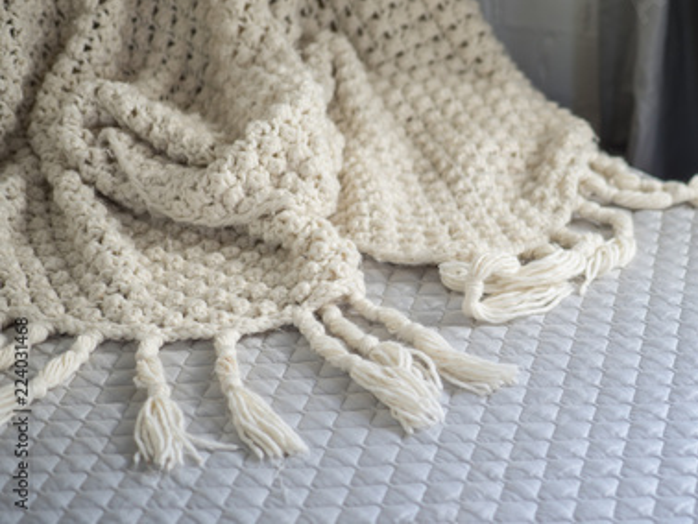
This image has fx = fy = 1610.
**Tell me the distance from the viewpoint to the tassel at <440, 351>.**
46.1 inches

